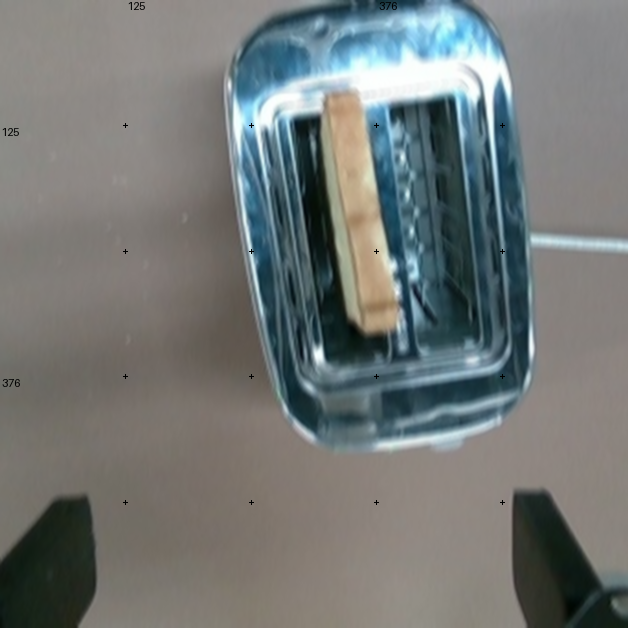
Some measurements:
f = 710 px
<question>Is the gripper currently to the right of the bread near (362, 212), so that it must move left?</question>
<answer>no</answer>
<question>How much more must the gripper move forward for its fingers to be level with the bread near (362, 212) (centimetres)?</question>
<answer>~17.6 centimetres</answer>
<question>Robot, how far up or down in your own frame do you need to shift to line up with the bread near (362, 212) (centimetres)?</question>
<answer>up: 5.6 centimetres</answer>
